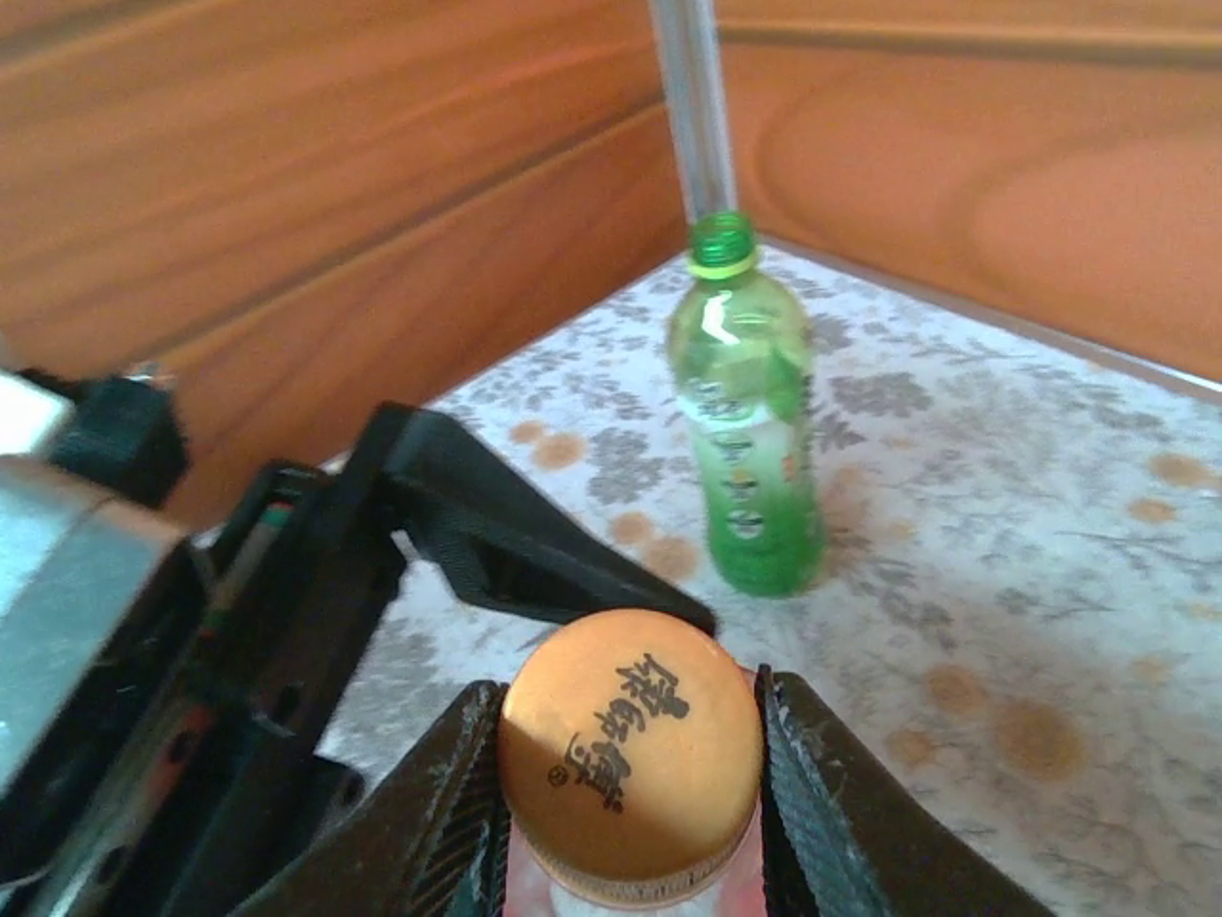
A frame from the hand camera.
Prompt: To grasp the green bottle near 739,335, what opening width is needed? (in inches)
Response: 2.3

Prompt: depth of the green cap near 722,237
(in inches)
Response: 12.0

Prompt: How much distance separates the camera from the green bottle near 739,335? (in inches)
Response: 12.3

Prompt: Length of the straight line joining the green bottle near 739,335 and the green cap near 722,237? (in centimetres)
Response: 4.0

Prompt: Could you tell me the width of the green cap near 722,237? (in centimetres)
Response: 2.6

